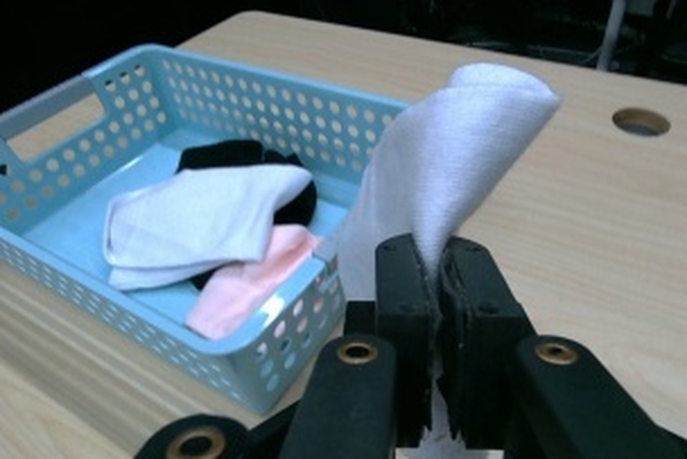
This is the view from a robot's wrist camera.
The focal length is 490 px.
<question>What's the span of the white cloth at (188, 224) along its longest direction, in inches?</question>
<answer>5.4 inches</answer>
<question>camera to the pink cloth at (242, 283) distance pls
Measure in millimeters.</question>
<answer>311 millimeters</answer>
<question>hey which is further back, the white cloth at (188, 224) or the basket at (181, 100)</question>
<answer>The basket</answer>
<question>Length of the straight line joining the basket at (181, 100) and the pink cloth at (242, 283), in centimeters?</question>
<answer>22.7 centimeters</answer>
